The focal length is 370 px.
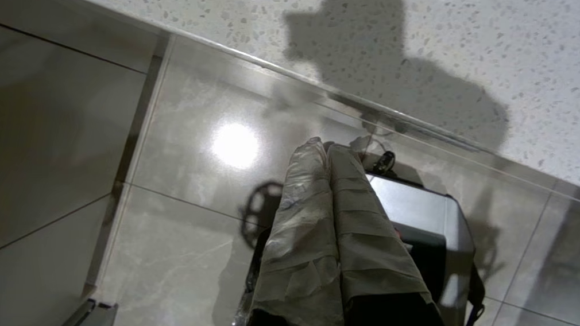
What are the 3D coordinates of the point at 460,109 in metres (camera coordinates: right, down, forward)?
(0.100, -0.031, 0.221)

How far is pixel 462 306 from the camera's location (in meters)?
0.88

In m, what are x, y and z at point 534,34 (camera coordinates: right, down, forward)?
(0.143, -0.075, 0.219)

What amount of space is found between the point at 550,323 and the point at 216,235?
3.528ft

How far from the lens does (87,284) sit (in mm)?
1027

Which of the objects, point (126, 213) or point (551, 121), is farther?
point (126, 213)

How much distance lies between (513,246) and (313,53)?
1.15 meters

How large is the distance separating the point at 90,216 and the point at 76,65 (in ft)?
1.25

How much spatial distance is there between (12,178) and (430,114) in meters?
0.57

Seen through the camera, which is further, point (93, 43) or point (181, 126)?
point (181, 126)

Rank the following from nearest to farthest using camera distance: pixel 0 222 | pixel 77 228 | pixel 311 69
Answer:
pixel 311 69 → pixel 0 222 → pixel 77 228

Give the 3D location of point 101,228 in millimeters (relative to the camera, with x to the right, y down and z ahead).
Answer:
(-517, 179, 1013)

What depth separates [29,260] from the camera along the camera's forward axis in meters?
0.63

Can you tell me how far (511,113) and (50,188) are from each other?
68.9cm

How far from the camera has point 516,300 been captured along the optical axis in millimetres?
1133

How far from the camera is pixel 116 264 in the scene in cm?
105.0

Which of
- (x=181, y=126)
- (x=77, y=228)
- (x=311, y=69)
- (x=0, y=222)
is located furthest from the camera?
(x=181, y=126)

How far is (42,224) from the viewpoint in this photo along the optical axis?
2.124ft

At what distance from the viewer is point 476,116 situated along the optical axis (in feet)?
0.73

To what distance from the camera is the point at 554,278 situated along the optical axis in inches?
44.32

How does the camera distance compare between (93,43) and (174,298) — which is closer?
(93,43)

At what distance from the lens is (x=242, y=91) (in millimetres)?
992

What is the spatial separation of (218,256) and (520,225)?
0.89 m
